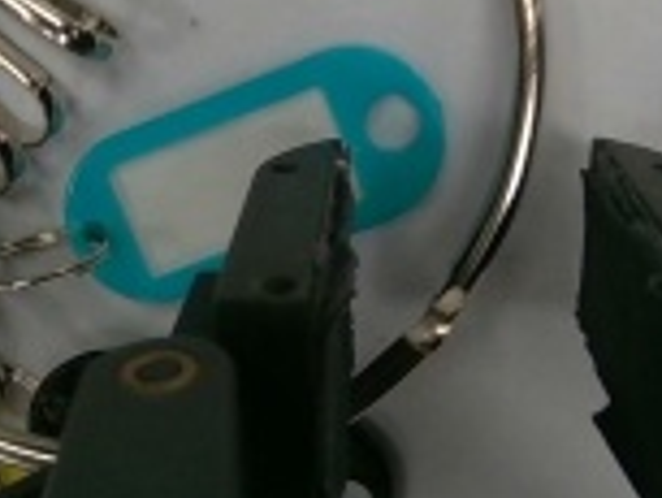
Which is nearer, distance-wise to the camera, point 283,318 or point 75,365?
point 283,318

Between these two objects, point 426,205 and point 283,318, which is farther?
point 426,205

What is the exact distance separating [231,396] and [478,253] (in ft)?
0.169

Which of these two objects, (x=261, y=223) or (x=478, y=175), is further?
(x=478, y=175)

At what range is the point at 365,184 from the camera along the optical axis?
0.379ft

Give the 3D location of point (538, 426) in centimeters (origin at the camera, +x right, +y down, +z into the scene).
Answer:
(2.7, 2.3, 12.3)

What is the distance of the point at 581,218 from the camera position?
115 millimetres

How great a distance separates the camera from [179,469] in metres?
0.062

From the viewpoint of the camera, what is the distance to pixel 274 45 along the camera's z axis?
0.114 m

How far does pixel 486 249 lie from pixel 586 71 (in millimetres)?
24

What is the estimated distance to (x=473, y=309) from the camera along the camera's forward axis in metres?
0.120

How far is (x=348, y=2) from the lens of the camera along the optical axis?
111mm

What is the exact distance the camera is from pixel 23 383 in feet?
0.416

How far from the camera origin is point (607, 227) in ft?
0.283

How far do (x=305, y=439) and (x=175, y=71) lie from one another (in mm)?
57

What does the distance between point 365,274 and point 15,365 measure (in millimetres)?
48

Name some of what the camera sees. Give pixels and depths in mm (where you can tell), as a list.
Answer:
- large key ring (521, 36)
- teal tag (218, 184): 118 mm

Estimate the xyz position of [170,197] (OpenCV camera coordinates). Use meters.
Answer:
(-0.020, -0.007, 0.119)
